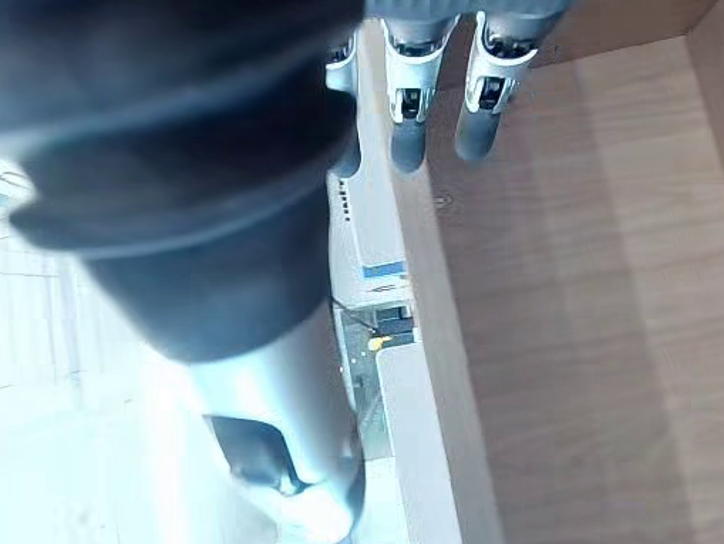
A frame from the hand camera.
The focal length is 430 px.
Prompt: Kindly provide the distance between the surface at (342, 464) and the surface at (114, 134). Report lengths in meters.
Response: 0.065

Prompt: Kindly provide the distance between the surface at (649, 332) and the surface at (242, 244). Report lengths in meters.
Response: 0.425

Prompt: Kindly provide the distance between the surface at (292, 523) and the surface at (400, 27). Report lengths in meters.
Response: 0.112

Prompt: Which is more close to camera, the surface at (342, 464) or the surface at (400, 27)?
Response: surface at (342, 464)

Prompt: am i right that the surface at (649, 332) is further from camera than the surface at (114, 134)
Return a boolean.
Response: True

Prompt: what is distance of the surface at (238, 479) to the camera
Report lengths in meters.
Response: 0.083

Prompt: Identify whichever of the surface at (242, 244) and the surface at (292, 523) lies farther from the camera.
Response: surface at (292, 523)

